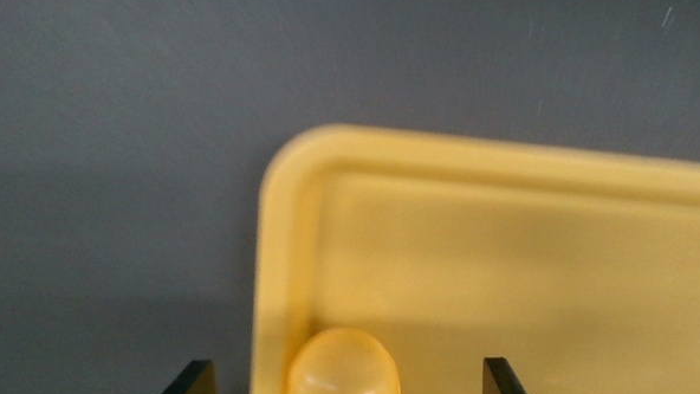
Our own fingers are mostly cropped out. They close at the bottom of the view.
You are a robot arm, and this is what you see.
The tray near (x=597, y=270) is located 0.16 m from the end effector's fingertips.
